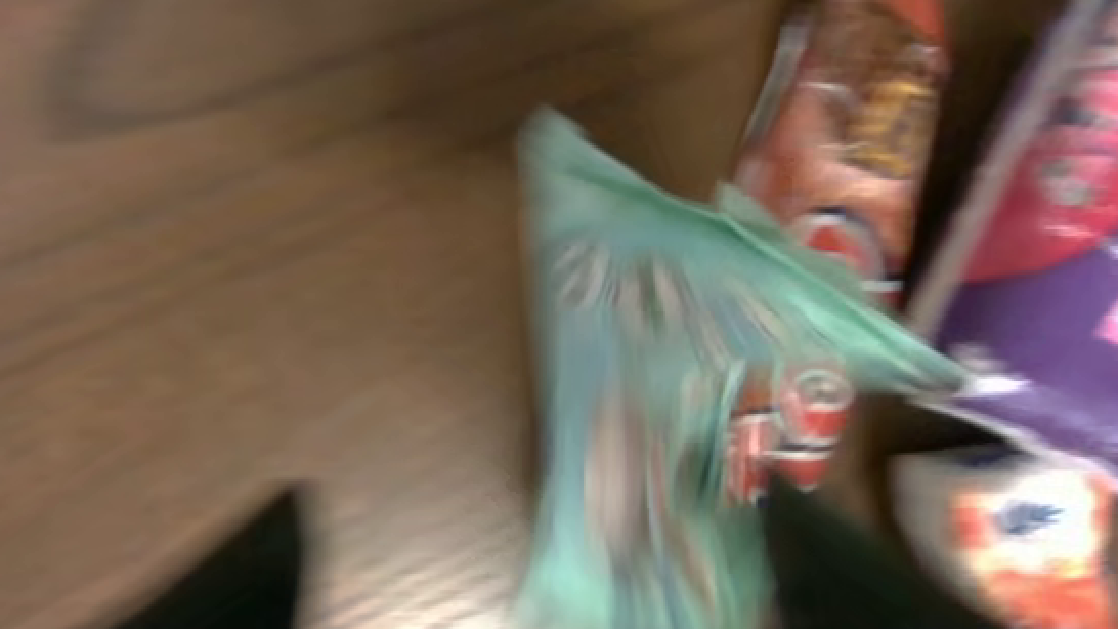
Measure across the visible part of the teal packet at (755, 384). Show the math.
True span ≈ 11.1 cm
Edges: (540, 383), (958, 385)
Span in the image = √((958 − 540)² + (385 − 383)²) = 418 px
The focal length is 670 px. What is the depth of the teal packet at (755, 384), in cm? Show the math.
Depth = focal length × true span ÷ span in the image = 670 × 11.1 ÷ 418 = 17.8 cm
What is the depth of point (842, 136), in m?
0.18
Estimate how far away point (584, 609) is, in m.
0.20
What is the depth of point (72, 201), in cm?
19.8
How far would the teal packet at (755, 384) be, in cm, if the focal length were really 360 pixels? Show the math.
Depth = focal length × true span ÷ span in the image = 360 × 11.1 ÷ 418 = 9.6 cm
